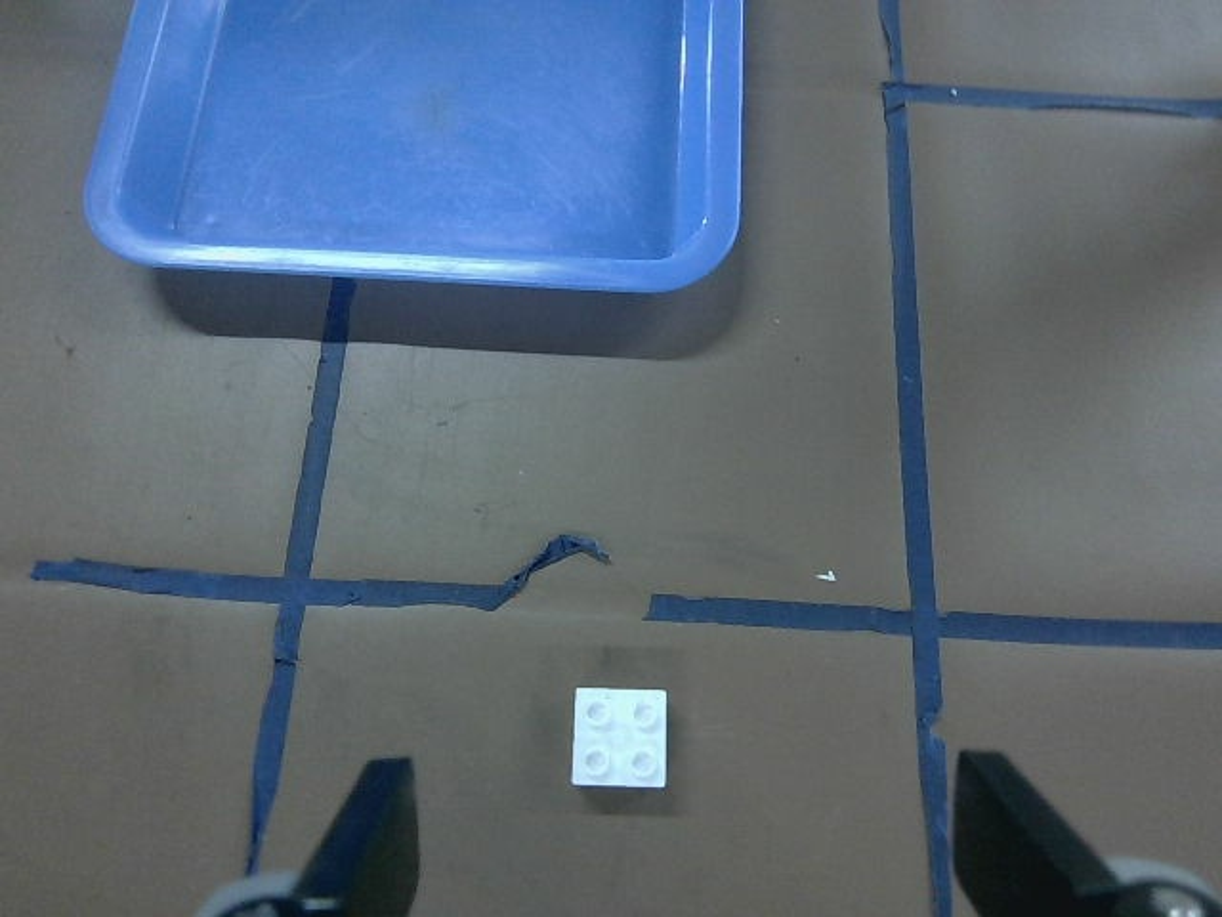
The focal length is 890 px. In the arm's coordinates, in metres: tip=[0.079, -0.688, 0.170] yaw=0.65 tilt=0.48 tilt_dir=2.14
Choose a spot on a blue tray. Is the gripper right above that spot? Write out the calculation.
Blue tray: at (478, 142)
Spot straight below the gripper: (639, 788)
Error right in the picture ≈ -0.063 m
Error up in the picture ≈ 0.272 m
Picture right, in the arm's axes = (cos(yaw), sin(yaw)) = (cos(0.65), sin(0.65)) = (0.796, 0.605)
Picture up, in the arm's axes = (-sin(yaw), cos(yaw)) = (-0.605, 0.796)
Move = error right · picture right + error up · picture up = -0.063 · (0.796, 0.605) + 0.272 · (-0.605, 0.796) = (-0.215, 0.178) m
Goal = tip + move = (0.079, -0.688) + (-0.215, 0.178) = (-0.136, -0.510) m
Length of the move = √((-0.215)² + 0.178²) = 0.279 m
Lined up (within 0.02 m)? 0.279 ≥ 0.02, so no
